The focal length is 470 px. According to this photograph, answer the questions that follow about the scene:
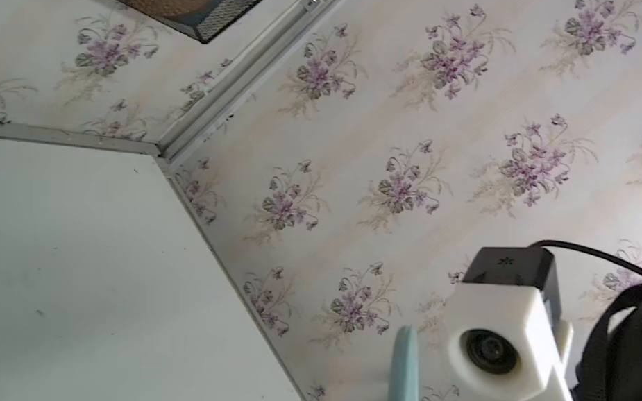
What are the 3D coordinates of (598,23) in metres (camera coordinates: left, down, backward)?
(-0.430, -0.257, -0.669)

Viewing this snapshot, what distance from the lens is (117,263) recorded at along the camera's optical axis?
2.068 ft

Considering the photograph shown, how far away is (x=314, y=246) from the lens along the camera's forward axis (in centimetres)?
84.3

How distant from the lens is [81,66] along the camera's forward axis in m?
0.674

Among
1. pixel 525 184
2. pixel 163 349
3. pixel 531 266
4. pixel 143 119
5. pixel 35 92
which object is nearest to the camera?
pixel 531 266

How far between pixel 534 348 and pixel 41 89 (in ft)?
2.277

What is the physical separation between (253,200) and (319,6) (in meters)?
0.336

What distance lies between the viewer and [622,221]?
662 millimetres

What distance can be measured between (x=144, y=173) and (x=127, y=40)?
0.192 meters

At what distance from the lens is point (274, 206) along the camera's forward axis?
0.868 metres

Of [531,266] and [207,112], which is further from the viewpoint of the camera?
[207,112]

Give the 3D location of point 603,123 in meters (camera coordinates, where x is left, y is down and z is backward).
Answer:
(-0.441, -0.114, -0.671)

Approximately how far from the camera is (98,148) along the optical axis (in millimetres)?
765

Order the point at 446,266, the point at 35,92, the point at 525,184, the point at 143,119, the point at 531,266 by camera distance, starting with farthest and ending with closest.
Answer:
1. the point at 143,119
2. the point at 446,266
3. the point at 525,184
4. the point at 35,92
5. the point at 531,266

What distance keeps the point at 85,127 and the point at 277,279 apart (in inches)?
14.64

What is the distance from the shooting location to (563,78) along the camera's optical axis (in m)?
0.690

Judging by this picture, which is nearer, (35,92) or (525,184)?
(35,92)

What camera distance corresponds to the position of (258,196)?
87.9cm

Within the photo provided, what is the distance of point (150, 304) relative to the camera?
62.7 cm

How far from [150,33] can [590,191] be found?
2.240 ft

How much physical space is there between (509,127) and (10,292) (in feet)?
2.187

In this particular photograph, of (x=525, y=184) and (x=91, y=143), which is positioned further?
(x=91, y=143)

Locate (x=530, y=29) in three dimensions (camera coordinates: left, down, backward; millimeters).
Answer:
(-334, -255, -705)
